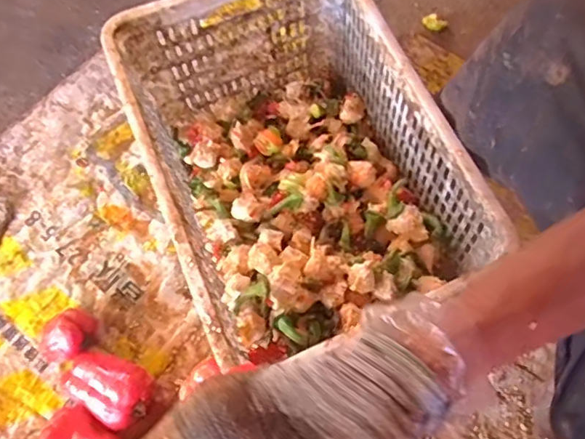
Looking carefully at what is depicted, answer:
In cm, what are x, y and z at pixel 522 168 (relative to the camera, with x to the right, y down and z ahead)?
(20.6, -4.5, 47.8)

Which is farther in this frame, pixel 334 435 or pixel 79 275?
pixel 79 275

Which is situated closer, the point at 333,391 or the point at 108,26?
the point at 333,391

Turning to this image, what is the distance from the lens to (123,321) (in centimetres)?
89.0

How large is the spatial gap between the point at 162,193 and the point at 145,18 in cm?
27.4

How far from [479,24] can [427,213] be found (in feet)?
1.578

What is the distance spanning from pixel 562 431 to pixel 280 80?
0.742 meters

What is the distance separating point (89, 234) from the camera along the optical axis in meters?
0.963

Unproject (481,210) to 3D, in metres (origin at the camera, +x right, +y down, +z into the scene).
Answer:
(0.223, -0.011, 0.636)

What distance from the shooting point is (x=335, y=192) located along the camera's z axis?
0.777 m

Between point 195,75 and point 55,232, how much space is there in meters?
0.353

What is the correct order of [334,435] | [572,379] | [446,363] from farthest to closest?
[572,379], [446,363], [334,435]

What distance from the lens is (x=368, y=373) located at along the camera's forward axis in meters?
0.222

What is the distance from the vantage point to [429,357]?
0.743 ft

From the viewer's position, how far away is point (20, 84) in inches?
43.09

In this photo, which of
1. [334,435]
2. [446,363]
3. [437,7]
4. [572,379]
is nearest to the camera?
[334,435]

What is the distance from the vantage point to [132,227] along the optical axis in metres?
0.960

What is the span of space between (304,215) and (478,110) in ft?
1.071

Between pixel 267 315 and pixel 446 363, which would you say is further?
pixel 267 315

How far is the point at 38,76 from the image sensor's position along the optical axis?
1.100 metres

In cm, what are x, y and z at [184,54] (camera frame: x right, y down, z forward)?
(-15.9, -24.9, 84.9)

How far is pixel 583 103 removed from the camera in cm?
42.1

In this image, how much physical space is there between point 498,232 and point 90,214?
675 millimetres
